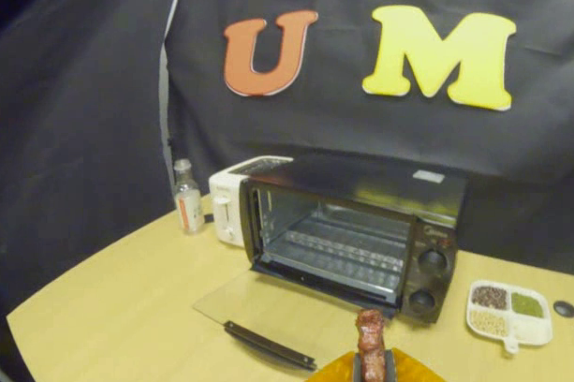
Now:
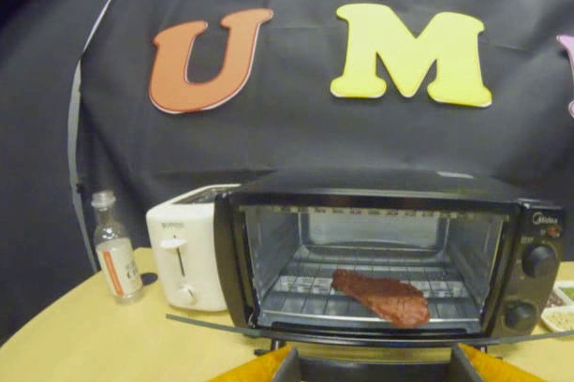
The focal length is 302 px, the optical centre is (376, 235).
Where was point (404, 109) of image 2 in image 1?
[424, 107]
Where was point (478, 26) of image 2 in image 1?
[510, 28]
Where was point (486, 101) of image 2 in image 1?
[505, 105]
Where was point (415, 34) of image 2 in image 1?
[442, 36]
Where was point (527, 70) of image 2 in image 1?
[558, 76]
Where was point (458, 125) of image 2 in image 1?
[475, 126]
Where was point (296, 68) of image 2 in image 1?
[337, 66]
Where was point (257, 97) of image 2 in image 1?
[305, 88]
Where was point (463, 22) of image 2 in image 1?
[494, 23]
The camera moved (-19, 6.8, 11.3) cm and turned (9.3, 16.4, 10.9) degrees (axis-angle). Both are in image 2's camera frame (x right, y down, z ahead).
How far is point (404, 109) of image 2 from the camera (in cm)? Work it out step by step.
Match in image 1: (424, 107)
Lens distortion: too large to triangulate
Depth ~ 57.7 cm
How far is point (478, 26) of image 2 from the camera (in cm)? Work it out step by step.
Match in image 1: (510, 28)
Lens distortion: too large to triangulate
Depth ~ 52.4 cm
